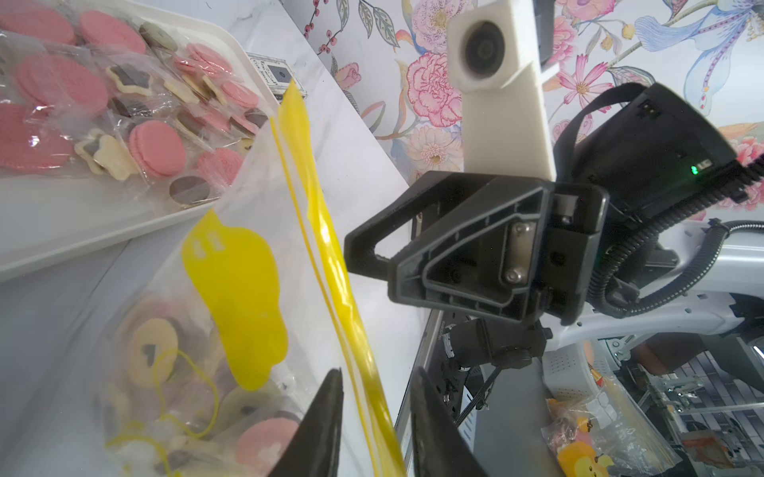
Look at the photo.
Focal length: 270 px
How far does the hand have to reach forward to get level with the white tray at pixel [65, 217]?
About 105 millimetres, forward only.
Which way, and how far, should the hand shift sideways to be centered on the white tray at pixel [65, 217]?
My estimate is 214 millimetres left.
